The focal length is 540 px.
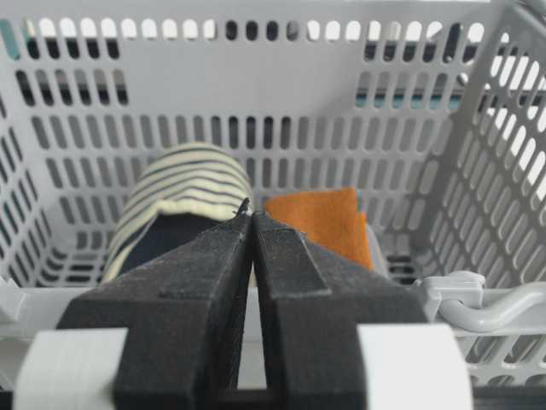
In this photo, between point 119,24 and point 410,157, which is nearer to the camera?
point 119,24

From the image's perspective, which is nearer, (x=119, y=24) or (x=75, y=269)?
(x=119, y=24)

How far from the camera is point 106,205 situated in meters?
0.504

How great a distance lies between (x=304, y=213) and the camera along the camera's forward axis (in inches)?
16.90

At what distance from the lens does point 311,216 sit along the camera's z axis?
426 mm

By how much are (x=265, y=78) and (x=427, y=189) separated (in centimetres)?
20.6

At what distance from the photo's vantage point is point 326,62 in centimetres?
42.4

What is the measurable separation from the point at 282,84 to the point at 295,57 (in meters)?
0.025

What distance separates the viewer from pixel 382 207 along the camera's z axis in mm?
534

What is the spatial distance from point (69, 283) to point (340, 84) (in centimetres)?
29.3

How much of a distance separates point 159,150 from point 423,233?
273 mm

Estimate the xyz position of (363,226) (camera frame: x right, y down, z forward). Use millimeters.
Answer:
(77, 19, 415)

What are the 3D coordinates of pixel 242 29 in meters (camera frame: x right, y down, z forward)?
(-0.015, -0.126, 0.398)

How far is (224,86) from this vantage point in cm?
43.4

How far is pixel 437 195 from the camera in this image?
52.6 cm

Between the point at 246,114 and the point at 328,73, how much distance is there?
7.5 cm

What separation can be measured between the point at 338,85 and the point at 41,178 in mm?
268

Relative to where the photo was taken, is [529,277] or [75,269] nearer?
[529,277]

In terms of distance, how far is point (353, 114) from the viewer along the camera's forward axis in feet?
1.498

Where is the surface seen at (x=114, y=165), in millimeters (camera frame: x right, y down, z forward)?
(-132, -32, 484)

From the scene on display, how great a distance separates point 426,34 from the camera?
0.407m
